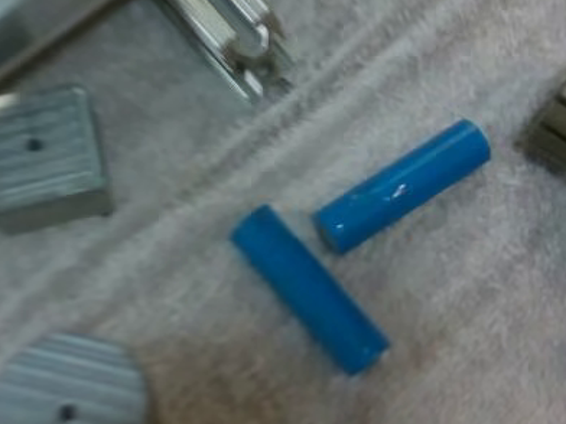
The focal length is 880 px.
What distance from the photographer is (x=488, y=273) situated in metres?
0.311

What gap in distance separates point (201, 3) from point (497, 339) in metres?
0.157

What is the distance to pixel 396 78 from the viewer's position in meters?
0.332

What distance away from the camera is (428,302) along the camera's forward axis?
1.009 feet

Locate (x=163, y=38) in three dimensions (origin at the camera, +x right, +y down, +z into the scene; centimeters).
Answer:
(-4.5, -6.6, 33.6)

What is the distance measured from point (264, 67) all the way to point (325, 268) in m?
0.079

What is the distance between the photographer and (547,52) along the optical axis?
1.102 ft

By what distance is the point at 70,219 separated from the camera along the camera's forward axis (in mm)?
311

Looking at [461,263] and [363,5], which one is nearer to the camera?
[461,263]

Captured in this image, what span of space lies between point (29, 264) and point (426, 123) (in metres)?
0.153

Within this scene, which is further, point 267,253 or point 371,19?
point 371,19

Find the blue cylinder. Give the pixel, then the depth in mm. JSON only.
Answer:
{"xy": [309, 287], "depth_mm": 295}

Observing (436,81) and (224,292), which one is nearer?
(224,292)

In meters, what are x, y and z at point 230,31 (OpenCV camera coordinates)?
(-0.019, -0.064, 0.312)

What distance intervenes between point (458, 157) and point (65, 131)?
13.5 centimetres

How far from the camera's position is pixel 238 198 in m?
0.317

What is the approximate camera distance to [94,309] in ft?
1.000

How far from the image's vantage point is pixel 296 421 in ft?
0.969
